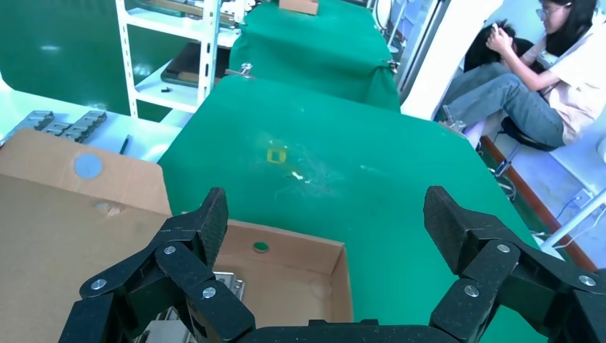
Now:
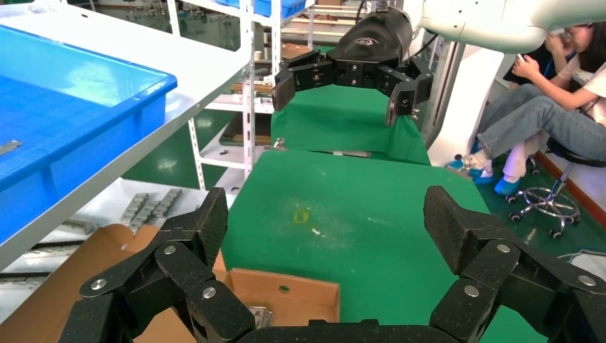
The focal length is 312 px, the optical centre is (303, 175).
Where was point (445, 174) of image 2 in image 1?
[438, 129]
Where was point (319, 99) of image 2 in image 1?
[290, 35]
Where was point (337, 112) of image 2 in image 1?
[311, 53]
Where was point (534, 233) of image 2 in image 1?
hidden
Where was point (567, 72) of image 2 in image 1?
[532, 54]
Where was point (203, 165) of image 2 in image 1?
[138, 101]
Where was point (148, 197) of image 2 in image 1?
[54, 117]
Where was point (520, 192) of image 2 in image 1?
hidden
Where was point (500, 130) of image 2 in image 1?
[466, 103]
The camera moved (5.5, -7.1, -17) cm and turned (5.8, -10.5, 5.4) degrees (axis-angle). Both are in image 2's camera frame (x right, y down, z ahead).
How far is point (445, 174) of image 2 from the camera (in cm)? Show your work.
Match in image 1: (438, 129)
Lens distortion: small
Corrected for the turn = (438, 129) rotated by (-5.8, 10.5, -5.4) degrees = (506, 141)
Disparity in x = 506 − 445 = 61 px
Pixels from centre = 506 − 303 = 203 px
Depth = (focal length × move right − pixels from centre × move ahead) ÷ disparity = (312 × 5.5 − 203 × (-17)) ÷ 61 = (1716 − (-3451)) ÷ 61 = 5167 ÷ 61 = 84.7 cm
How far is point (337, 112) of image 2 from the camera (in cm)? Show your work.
Match in image 1: (311, 53)
Lens distortion: small
Corrected for the turn = (311, 53) rotated by (-5.8, 10.5, -5.4) degrees = (358, 83)
Disparity in y = 83 − 112 = -29 px
Pixels from centre = 83 − 175 = -92 px
Depth = (focal length × move down − pixels from centre × move ahead) ÷ disparity = (312 × (-7.1) − (-92) × (-17)) ÷ (-29) = (-2215.2 − 1564) ÷ (-29) = -3779.2 ÷ (-29) = 130.3 cm
